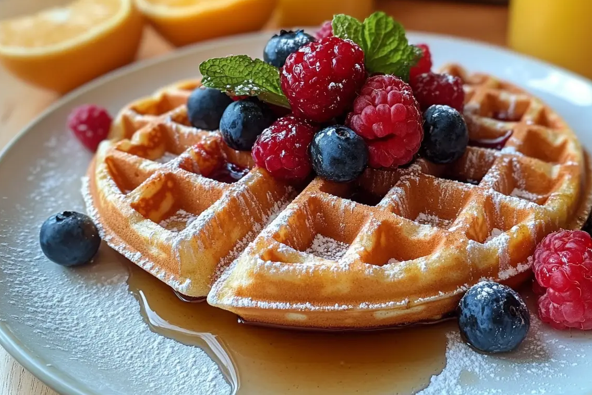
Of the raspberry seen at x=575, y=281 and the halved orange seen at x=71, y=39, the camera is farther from the halved orange.
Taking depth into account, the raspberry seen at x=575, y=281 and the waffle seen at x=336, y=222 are 0.070 m apart.
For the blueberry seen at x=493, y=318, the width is 0.018 m.
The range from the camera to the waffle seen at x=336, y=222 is 0.252 m.
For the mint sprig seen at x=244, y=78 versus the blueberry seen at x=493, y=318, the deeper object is the mint sprig.
